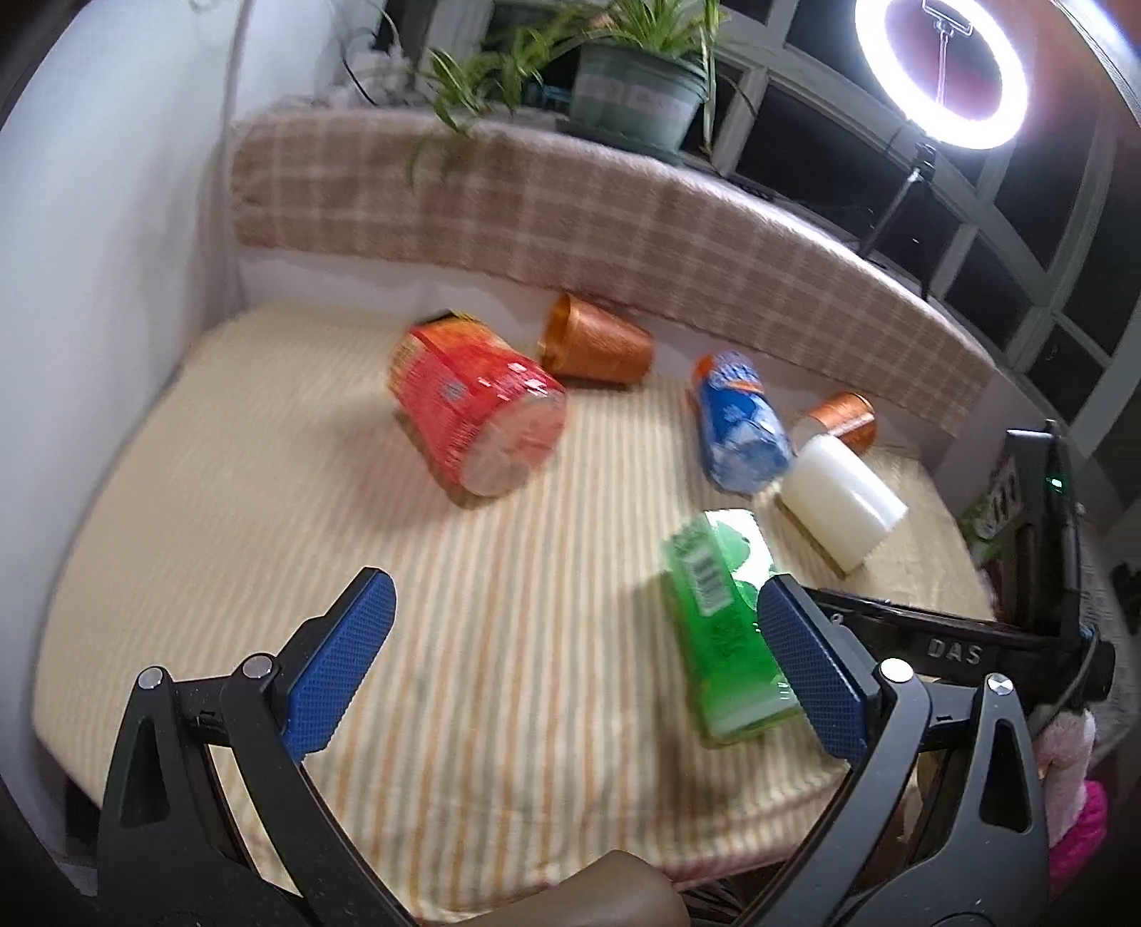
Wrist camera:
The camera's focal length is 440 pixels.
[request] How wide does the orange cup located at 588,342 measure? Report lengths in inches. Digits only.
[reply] 2.3
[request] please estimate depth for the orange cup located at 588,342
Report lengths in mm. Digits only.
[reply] 342
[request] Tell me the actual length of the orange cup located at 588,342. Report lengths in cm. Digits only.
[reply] 9.9
